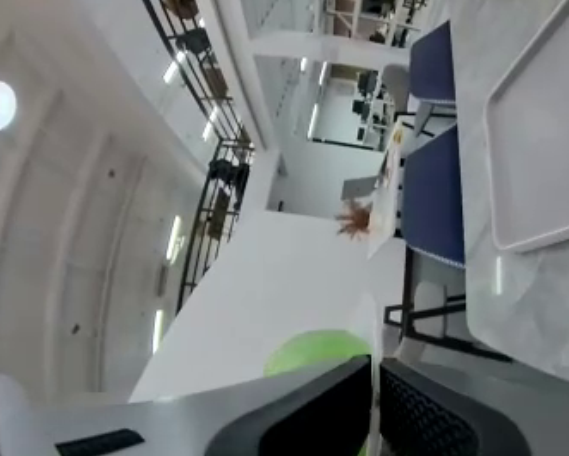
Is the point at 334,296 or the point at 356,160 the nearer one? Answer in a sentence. The point at 334,296 and the point at 356,160 differ in depth, and the closer of them is the point at 334,296.
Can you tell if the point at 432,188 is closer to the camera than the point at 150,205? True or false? True
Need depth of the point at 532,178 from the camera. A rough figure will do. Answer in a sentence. The camera depth at the point at 532,178 is 0.2 metres.
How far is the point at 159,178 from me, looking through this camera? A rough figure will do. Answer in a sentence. In this image, the depth of the point at 159,178 is roughly 6.9 metres.
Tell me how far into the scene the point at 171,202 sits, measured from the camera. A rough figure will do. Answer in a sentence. The camera's distance to the point at 171,202 comes out to 7.5 metres.
